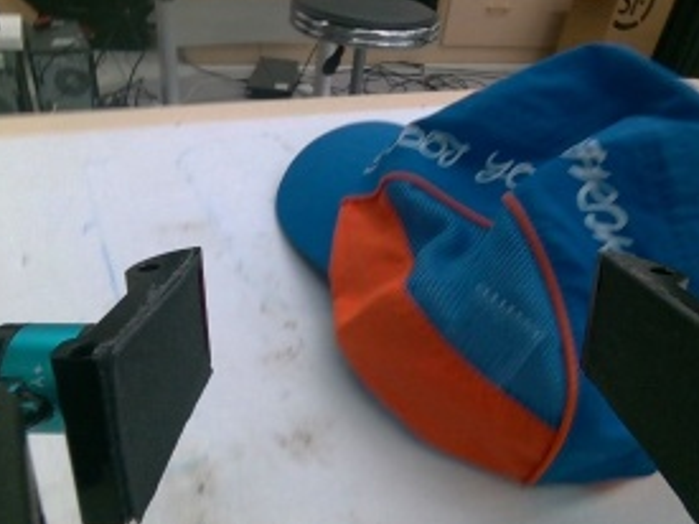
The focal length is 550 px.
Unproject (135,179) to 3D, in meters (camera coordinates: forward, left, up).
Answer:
(0.309, 0.120, 0.047)

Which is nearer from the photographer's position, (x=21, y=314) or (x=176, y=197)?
(x=21, y=314)

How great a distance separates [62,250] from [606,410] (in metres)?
0.228

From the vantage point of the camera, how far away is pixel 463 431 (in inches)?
6.87

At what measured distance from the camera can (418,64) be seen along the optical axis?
2.867 meters

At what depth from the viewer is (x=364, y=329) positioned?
0.190 meters

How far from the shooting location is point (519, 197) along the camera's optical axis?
0.170 metres

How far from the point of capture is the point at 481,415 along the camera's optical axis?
16.8 centimetres

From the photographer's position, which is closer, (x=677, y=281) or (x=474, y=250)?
(x=677, y=281)

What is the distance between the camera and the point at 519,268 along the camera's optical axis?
0.542 ft

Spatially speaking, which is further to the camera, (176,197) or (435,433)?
(176,197)

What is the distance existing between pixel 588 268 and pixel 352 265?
0.300 feet

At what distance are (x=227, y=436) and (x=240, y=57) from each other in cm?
256.7

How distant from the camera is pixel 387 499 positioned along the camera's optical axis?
16.8 centimetres

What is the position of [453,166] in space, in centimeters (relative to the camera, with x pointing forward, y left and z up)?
(23.4, -4.4, 4.0)

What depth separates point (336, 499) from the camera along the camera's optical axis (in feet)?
0.545

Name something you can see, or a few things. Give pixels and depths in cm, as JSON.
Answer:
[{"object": "cap", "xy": [552, 258], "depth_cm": 16.3}]

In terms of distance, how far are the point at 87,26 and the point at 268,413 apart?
2.699 meters
